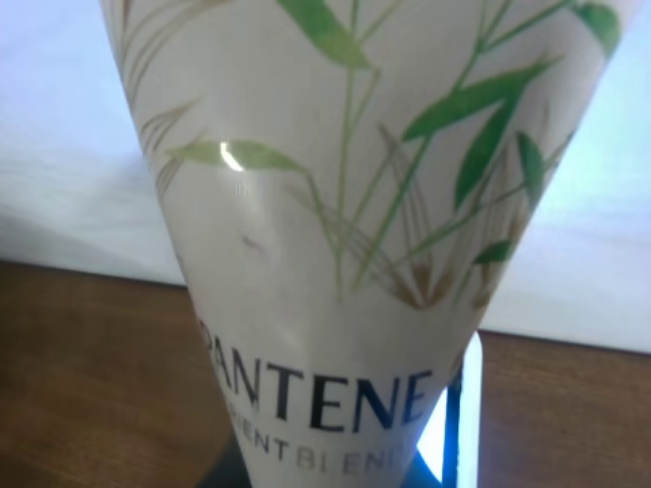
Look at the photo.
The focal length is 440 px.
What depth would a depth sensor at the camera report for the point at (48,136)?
It's 241 mm away.
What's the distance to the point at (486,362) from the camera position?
Around 275 mm.
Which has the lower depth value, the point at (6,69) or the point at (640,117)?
The point at (640,117) is the nearer one.
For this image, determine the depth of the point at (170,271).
The camera is 351 mm from the point at (170,271).
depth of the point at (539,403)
255 mm from the camera.
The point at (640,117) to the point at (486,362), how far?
~175 mm
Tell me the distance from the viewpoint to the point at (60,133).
Roughly 235 mm.
